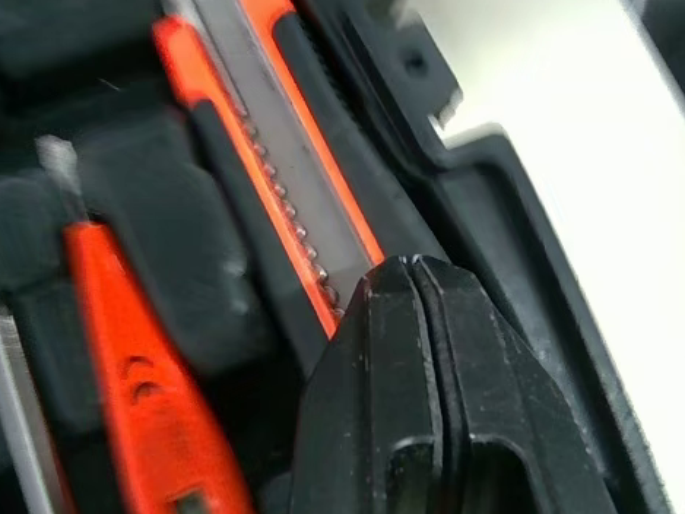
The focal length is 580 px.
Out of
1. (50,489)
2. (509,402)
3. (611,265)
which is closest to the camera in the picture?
(509,402)

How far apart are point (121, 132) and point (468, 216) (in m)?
0.063

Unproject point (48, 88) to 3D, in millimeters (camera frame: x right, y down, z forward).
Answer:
(-57, -33, 114)

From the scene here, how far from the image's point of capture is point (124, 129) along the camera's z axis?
10.4 cm

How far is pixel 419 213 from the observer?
0.102 metres

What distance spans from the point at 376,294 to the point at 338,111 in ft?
0.123

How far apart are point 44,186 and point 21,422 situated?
0.039 meters

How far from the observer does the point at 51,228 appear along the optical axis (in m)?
0.099

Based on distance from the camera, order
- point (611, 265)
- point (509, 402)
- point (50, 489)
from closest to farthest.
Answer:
point (509, 402)
point (50, 489)
point (611, 265)

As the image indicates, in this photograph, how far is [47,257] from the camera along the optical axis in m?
0.098

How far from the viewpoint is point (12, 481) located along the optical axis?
94 mm

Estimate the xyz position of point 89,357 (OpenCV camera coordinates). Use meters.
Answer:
(-0.042, 0.017, 0.098)

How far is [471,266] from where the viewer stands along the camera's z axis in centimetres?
10.3

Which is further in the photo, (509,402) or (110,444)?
(110,444)

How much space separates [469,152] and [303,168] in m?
0.030

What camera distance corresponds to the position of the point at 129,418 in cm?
8.5

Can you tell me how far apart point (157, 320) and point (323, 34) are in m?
0.061

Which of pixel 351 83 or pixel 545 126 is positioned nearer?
pixel 351 83

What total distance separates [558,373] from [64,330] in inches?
3.25

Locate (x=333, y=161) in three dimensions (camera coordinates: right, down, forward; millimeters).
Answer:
(-1, -17, 102)

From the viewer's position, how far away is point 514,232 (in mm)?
103

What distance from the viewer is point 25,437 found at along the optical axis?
0.308ft

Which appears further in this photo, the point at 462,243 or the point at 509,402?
the point at 462,243
